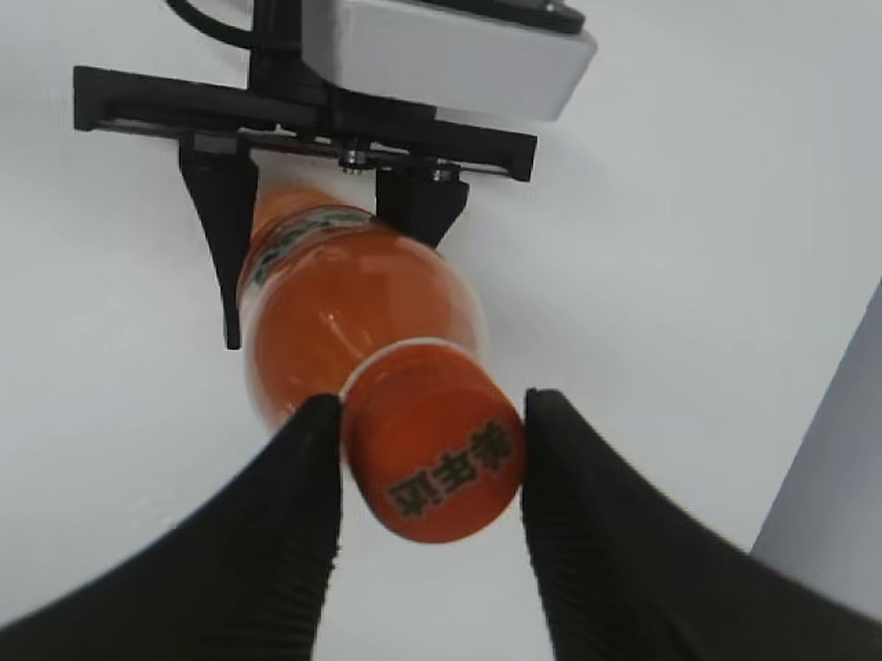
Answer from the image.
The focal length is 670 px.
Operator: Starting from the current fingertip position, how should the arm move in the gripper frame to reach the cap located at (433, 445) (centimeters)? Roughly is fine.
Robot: It's 0 centimetres to the left, 1 centimetre up and 1 centimetre back.
